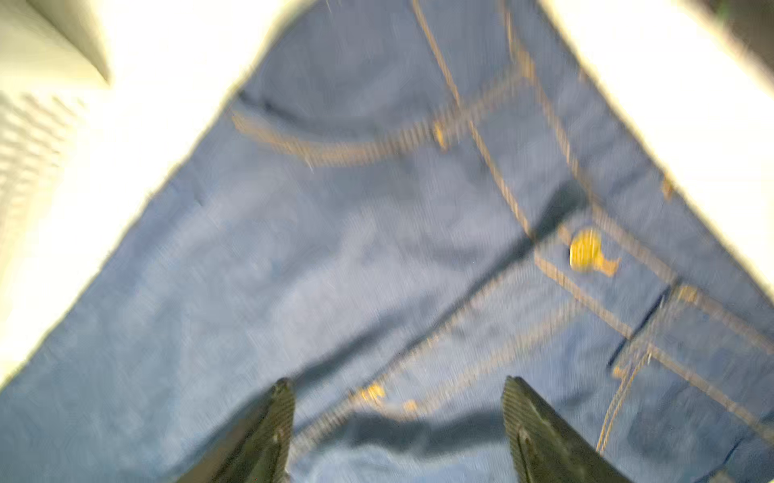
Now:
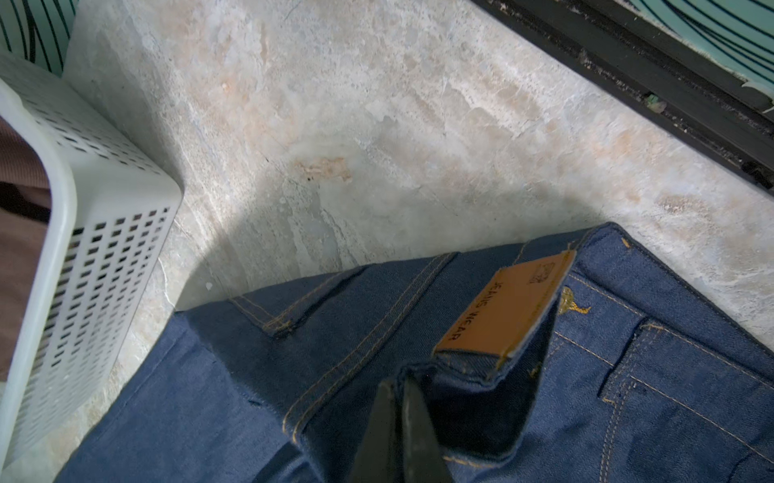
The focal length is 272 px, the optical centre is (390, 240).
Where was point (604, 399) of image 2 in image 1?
[614, 368]
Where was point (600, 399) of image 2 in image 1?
[610, 369]
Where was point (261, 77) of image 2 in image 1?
out of view
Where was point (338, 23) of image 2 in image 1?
out of view
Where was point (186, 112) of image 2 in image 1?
out of view
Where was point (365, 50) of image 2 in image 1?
out of view
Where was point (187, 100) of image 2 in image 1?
out of view
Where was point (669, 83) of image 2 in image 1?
out of view
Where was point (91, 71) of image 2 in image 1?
out of view
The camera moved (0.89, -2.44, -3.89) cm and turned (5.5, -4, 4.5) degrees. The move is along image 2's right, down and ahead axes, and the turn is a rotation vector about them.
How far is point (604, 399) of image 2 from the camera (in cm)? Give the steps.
In image 1: (614, 368)
Lens distortion: small, but non-square pixels can throw off triangulation
Depth by eye ≈ 18.8 cm
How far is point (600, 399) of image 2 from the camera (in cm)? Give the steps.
In image 1: (610, 369)
Lens distortion: small, but non-square pixels can throw off triangulation
Depth by eye ≈ 18.9 cm
